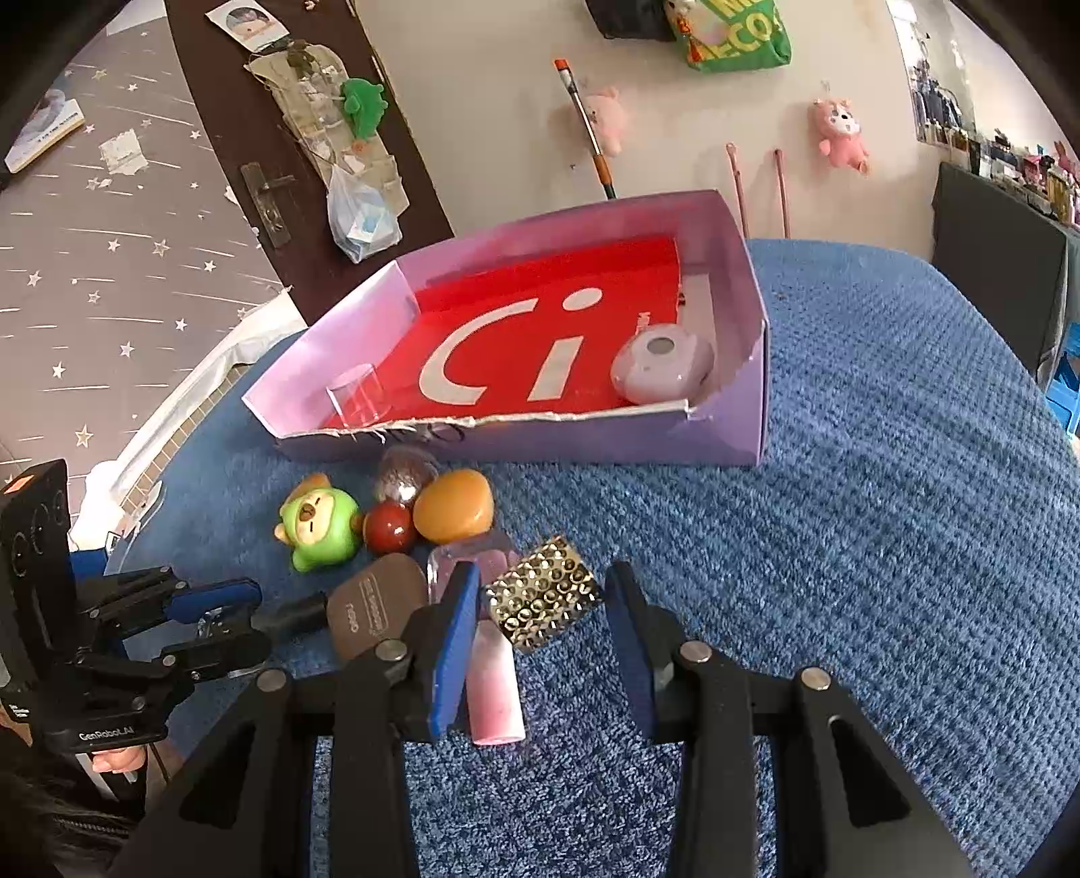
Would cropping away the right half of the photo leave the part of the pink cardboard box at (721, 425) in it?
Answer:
no
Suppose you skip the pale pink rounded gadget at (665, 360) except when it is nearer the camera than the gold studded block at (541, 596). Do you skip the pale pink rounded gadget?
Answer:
yes
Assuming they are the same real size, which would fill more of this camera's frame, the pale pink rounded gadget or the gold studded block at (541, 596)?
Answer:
the gold studded block
